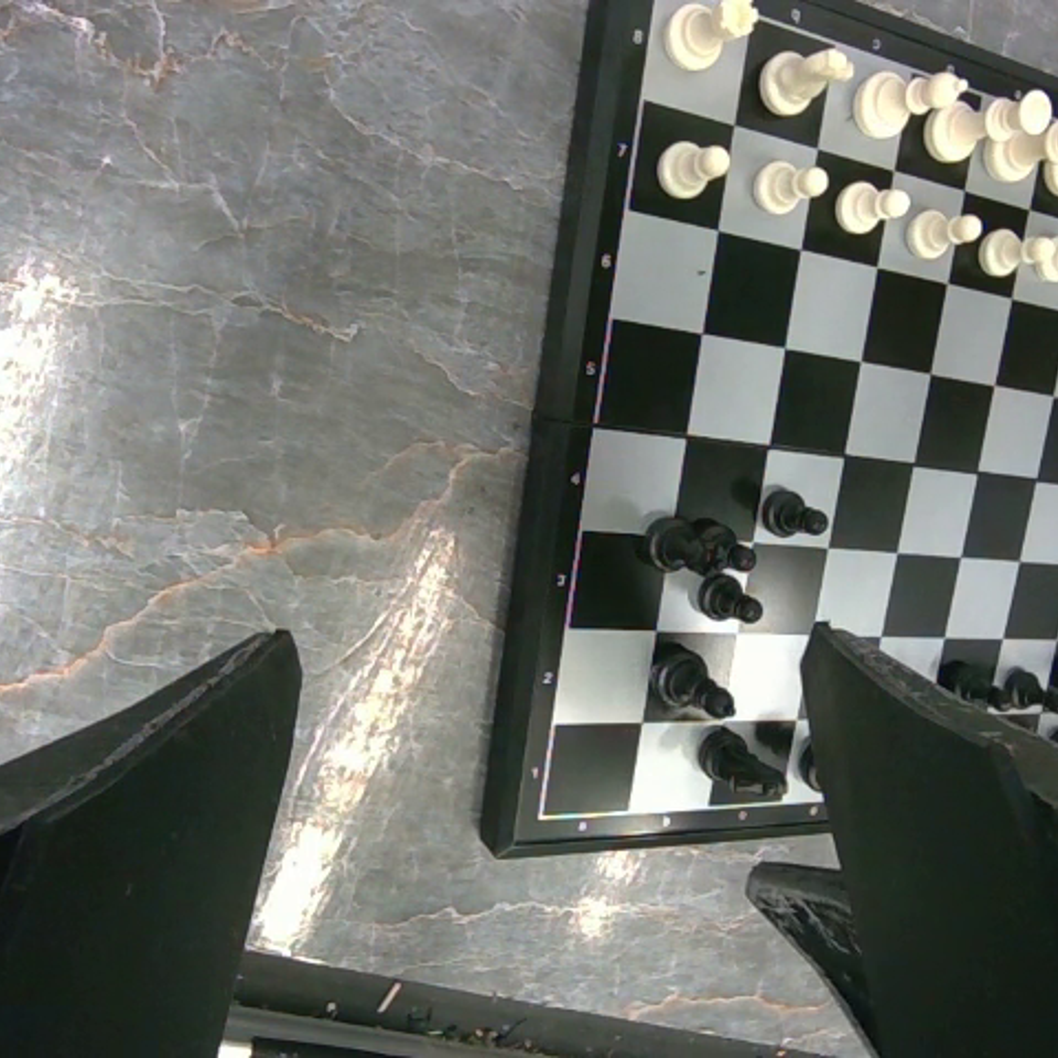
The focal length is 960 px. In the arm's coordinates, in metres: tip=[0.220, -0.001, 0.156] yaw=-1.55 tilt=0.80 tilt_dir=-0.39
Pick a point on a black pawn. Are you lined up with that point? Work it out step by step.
Black pawn: pixel (790, 519)
Spot straight below the gripper: (361, 516)
Error right in the image ≈ 0.139 m
Error up in the image ≈ -0.006 m
Image right, in the arm's axes = (cos(yaw), sin(yaw)) = (cos(-1.55), sin(-1.55)) = (0.021, -1.000)
Image up, in the arm's axes = (-sin(yaw), cos(yaw)) = (1.000, 0.021)
Move = error right × image right + error up × image up = 0.139 × (0.021, -1.000) + (-0.006) × (1.000, 0.021) = (-0.003, -0.139) m
Goal = tip + move = (0.220, -0.001) + (-0.003, -0.139) = (0.217, -0.140) m
Distance to move = √((-0.003)² + (-0.139)²) = 0.139 m
Lined up (within 0.02 m)? 0.139 ≥ 0.02, so no
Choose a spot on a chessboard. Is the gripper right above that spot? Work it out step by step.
Chessboard: pixel (803, 362)
Spot straight below the gripper: (361, 516)
Error right in the image ≈ 0.144 m
Error up in the image ≈ 0.046 m
Image right, in the arm's axes = (cos(yaw), sin(yaw)) = (cos(-1.55), sin(-1.55)) = (0.021, -1.000)
Image up, in the arm's axes = (-sin(yaw), cos(yaw)) = (1.000, 0.021)
Move = error right × image right + error up × image up = 0.144 × (0.021, -1.000) + 0.046 × (1.000, 0.021) = (0.049, -0.143) m
Goal = tip + move = (0.220, -0.001) + (0.049, -0.143) = (0.269, -0.144) m
Distance to move = √(0.049² + (-0.143)²) = 0.151 m
Lined up (within 0.02 m)? 0.151 ≥ 0.02, so no
